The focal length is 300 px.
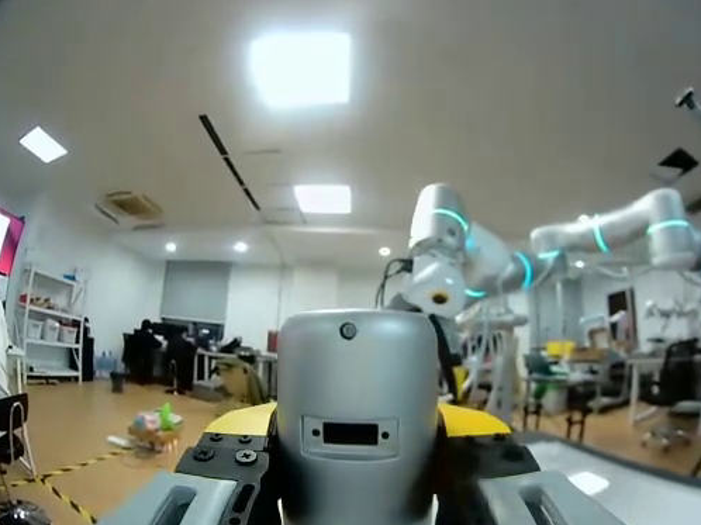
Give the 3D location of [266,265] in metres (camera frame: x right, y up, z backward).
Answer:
(-1.478, -0.041, -5.131)

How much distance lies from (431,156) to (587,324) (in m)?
3.65

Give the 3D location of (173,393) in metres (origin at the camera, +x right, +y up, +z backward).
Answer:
(-2.842, -2.025, -3.808)

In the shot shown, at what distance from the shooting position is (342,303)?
490.1cm

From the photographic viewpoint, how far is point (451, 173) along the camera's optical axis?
2.73 meters

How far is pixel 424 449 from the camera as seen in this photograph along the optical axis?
0.226 feet

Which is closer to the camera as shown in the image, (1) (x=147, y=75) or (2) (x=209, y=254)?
(1) (x=147, y=75)

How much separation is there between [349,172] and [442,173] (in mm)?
910

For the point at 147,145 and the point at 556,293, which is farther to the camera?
the point at 556,293

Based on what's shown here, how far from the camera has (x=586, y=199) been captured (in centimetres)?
266.6

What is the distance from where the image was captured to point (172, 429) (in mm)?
1839

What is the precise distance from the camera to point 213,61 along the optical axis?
1469 mm

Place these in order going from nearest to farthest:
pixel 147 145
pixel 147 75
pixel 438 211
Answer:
pixel 438 211, pixel 147 75, pixel 147 145

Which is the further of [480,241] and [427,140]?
[427,140]

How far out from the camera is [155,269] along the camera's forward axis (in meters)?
5.04

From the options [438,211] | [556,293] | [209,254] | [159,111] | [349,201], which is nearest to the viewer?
[438,211]

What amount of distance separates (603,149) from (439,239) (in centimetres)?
273.8

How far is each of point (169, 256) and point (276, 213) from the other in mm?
2918

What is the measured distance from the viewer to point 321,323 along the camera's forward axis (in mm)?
79

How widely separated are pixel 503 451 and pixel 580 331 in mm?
5470

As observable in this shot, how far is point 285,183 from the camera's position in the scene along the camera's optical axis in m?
3.04

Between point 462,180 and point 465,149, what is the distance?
506 mm

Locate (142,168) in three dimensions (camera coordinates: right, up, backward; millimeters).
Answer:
(-2217, 1035, -2507)
